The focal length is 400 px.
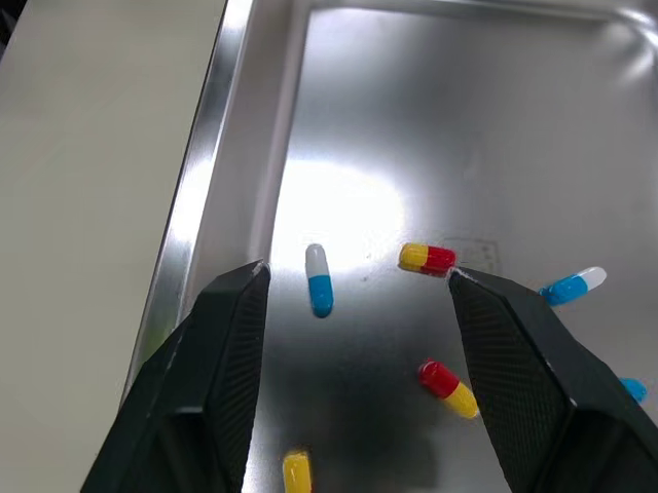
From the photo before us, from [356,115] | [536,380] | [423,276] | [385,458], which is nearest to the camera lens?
[536,380]

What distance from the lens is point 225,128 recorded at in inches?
5.34

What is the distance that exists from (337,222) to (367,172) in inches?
0.96

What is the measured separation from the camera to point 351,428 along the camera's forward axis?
12.6 centimetres

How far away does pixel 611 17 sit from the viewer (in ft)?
0.605

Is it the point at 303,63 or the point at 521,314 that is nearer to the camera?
the point at 521,314

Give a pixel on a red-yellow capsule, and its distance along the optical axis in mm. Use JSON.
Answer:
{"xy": [426, 259], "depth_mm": 142}

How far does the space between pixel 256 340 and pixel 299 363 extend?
44mm

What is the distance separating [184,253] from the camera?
120mm

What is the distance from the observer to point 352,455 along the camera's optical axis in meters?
0.123

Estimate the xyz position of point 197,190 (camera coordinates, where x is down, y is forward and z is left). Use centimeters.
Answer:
(-1.8, 12.7, 4.2)

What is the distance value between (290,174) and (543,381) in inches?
4.59

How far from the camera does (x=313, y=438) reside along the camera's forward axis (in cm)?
12.4

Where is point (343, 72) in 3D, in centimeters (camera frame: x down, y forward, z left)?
(-7.5, 17.2, -0.6)

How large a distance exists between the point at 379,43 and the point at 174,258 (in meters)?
0.131

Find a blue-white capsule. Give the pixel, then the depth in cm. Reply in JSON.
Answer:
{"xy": [319, 278], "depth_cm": 13.7}

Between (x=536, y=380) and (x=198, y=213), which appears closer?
(x=536, y=380)

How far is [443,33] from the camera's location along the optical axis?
18.2 cm

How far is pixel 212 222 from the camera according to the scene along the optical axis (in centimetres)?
12.6
